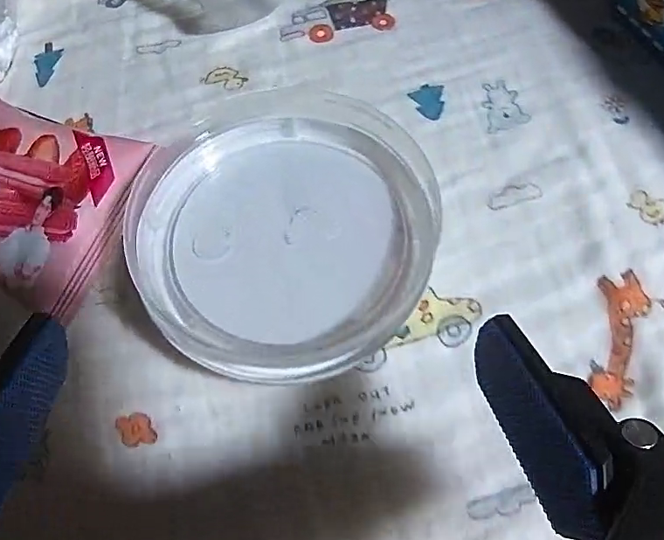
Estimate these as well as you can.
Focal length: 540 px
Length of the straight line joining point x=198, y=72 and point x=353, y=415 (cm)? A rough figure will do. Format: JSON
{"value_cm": 16}
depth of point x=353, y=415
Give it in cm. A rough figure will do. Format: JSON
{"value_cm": 16}
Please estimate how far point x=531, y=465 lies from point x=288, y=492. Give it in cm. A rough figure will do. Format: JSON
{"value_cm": 8}
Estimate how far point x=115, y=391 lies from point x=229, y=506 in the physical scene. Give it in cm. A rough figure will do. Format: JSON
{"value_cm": 5}
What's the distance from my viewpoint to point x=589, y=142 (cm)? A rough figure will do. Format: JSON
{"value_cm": 20}
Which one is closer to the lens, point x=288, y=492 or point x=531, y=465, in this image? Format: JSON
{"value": "point x=531, y=465"}
